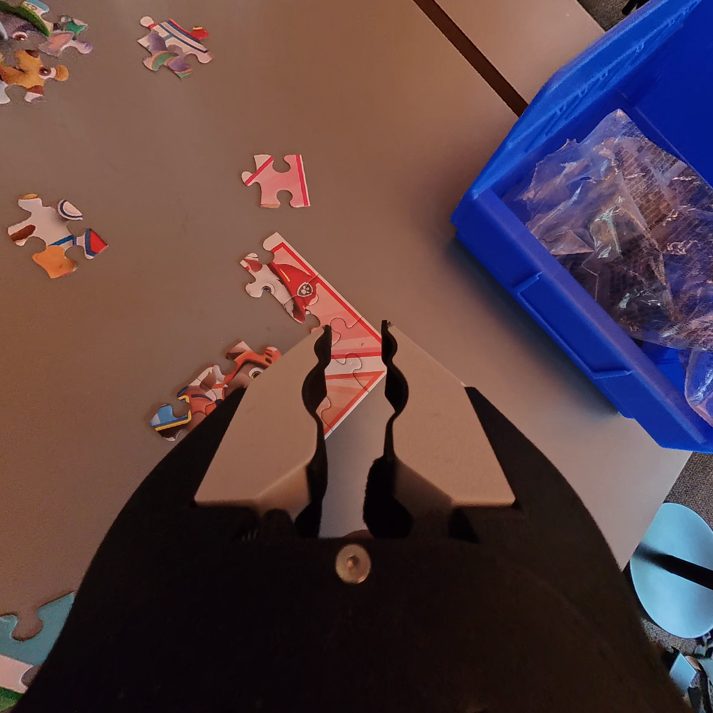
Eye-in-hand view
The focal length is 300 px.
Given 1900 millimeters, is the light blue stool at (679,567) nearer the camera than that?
yes
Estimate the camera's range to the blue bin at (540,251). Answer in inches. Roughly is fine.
7
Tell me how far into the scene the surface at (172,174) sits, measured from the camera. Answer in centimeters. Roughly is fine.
19
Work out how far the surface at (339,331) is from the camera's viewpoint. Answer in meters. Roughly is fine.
0.20
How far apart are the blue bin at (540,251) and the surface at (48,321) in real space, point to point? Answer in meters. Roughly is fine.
0.28
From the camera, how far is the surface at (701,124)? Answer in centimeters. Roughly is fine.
27
